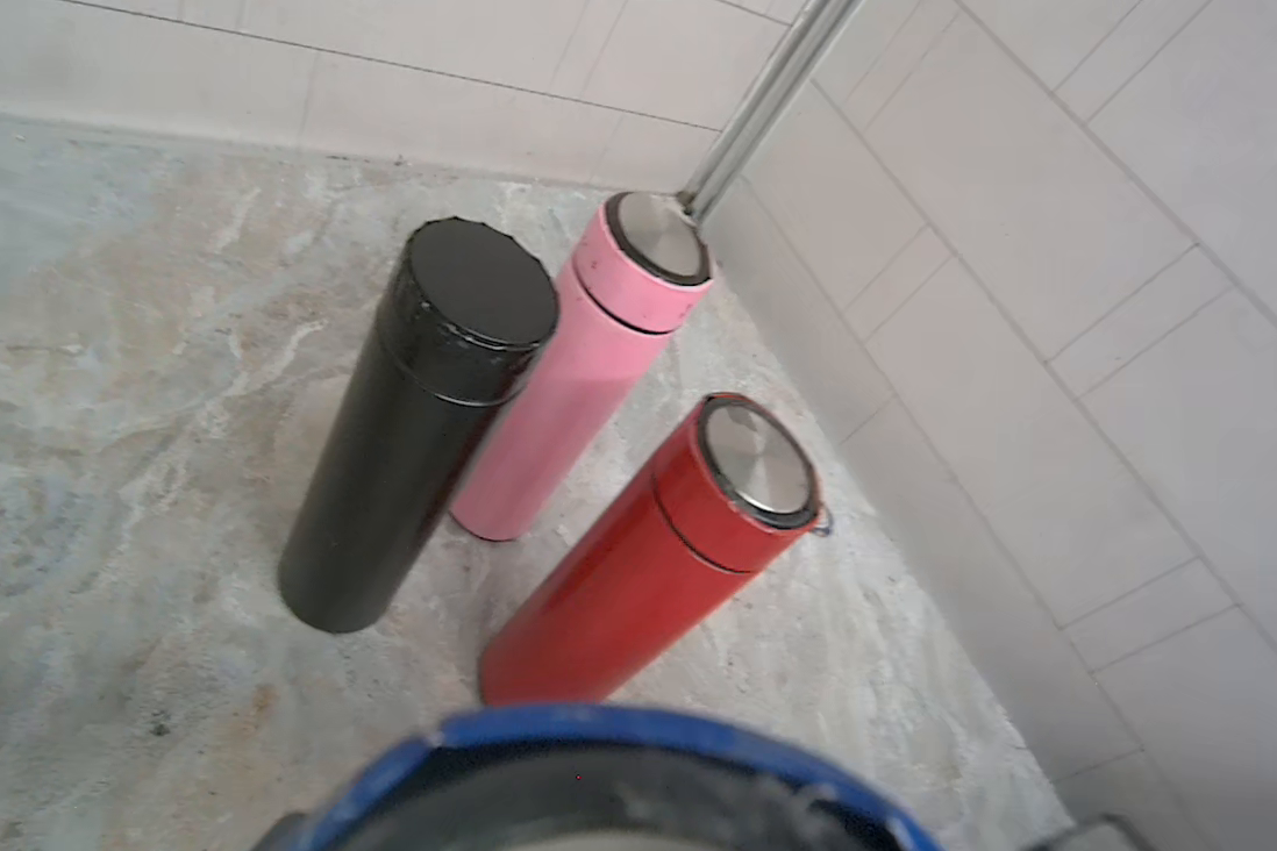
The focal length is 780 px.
[INFO] the thermos lid at x=472, y=309 breadth (centimeters): 5.7
[INFO] the thermos lid at x=472, y=309 z-depth (centimeters): 27.3
